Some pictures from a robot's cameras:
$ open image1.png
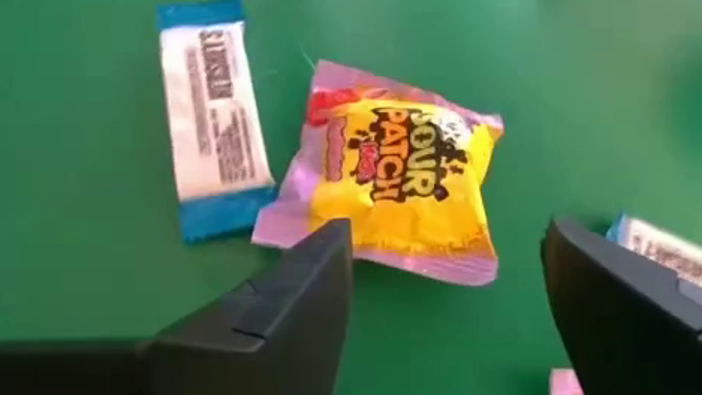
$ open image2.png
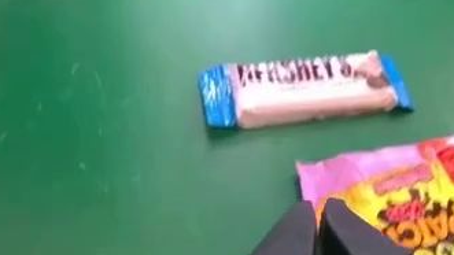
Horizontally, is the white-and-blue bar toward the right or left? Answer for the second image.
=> right
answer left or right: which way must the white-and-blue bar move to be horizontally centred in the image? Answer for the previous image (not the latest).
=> right
